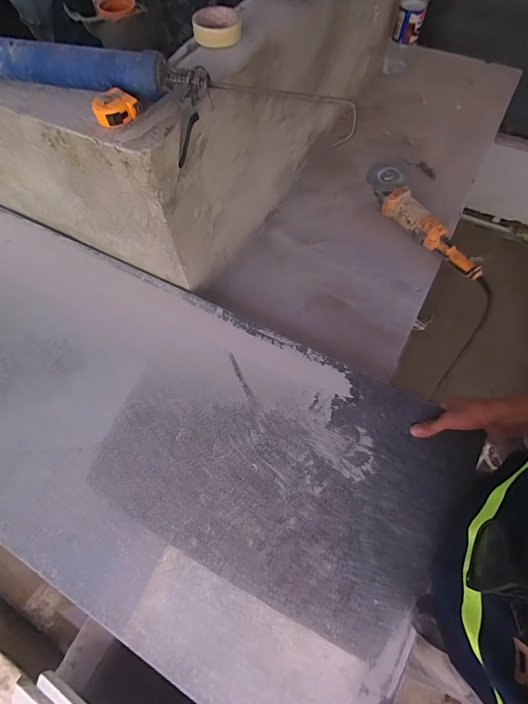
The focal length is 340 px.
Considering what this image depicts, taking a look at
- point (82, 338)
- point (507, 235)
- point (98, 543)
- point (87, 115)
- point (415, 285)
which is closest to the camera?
point (87, 115)

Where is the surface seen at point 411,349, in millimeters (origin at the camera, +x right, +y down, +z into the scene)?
(745, -13, 1736)

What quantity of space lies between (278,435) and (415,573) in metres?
0.308

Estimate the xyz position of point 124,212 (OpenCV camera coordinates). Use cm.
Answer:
(-26.7, -26.6, 64.5)

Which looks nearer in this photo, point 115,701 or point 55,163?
point 55,163

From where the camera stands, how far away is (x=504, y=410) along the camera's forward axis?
0.519 metres

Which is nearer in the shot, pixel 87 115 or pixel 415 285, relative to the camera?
pixel 87 115

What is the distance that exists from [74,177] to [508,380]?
1.937 metres

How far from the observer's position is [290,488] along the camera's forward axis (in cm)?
59.9

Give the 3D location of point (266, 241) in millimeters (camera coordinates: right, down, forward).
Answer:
(5, -302, 938)

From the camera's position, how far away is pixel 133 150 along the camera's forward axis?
50.1 centimetres

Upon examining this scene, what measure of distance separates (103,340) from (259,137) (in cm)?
58.3

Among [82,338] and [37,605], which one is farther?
[37,605]

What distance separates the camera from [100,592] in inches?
22.44

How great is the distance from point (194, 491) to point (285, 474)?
0.170m

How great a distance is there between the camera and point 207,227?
727mm

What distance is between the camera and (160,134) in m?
0.512

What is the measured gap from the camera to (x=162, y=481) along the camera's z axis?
0.626 meters

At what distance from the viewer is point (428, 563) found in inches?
21.34

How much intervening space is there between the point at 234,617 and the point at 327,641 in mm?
151

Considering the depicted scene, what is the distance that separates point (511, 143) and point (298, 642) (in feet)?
7.635

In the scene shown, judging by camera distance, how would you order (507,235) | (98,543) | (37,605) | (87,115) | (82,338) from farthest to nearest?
(507,235) → (37,605) → (82,338) → (98,543) → (87,115)

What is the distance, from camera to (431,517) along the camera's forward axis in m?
0.564
